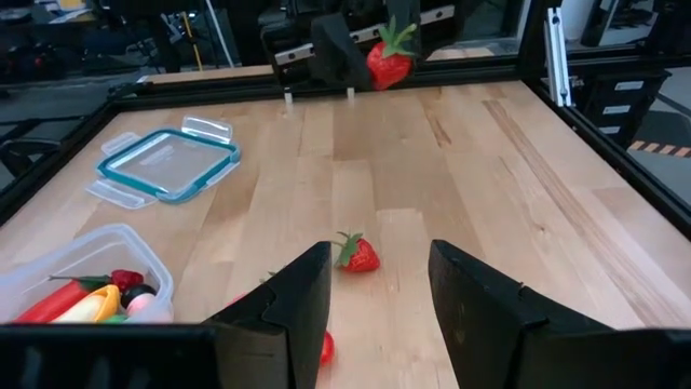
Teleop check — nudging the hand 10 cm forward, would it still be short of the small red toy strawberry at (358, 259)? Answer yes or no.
Yes
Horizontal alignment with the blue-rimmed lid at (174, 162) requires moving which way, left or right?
The blue-rimmed lid at (174, 162) lies to the gripper's left.
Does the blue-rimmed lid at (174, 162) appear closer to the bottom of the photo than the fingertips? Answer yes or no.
No.
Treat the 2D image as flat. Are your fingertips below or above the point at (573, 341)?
In the 2D image, the fingertips are above the point at (573, 341).
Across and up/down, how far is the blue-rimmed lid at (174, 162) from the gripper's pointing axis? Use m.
Aligning the claw with the blue-rimmed lid at (174, 162) in the gripper frame takes 0.244 m to the left and 0.059 m down.
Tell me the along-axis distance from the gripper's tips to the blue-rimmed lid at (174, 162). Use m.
The forward offset of the blue-rimmed lid at (174, 162) from the gripper's fingertips along the gripper's axis is 0.356 m.
